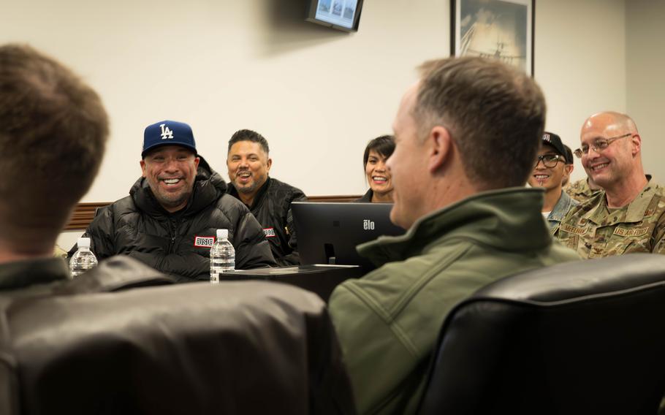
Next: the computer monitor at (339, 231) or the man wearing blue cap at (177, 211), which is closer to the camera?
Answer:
the computer monitor
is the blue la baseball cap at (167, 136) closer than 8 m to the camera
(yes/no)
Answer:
yes
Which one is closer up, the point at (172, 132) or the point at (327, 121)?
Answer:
the point at (172, 132)
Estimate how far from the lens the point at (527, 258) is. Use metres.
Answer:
2.2 m
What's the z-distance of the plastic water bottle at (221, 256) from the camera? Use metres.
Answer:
3.5 m
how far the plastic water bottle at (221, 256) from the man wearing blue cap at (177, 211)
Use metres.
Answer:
0.3 m
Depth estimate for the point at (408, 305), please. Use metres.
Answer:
2.1 m
